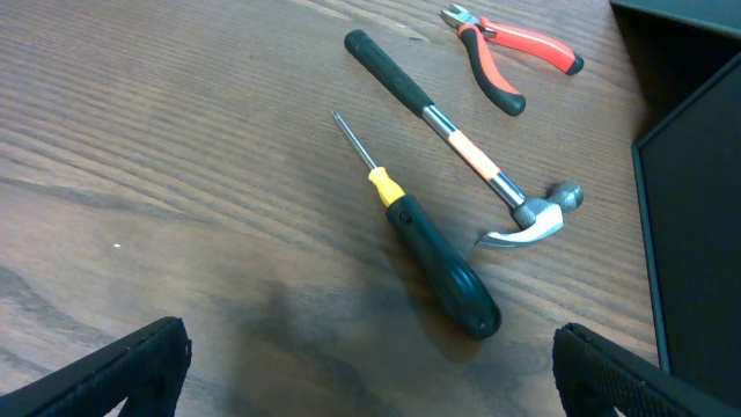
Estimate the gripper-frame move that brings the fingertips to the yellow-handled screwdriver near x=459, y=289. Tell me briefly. Move 3.9 cm right, 3.5 cm down and 6.6 cm forward.
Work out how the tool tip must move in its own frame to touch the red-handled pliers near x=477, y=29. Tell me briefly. Go 7.5 cm right, 7.0 cm up and 22.8 cm forward.
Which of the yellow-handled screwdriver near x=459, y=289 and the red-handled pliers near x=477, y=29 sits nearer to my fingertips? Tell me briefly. the yellow-handled screwdriver
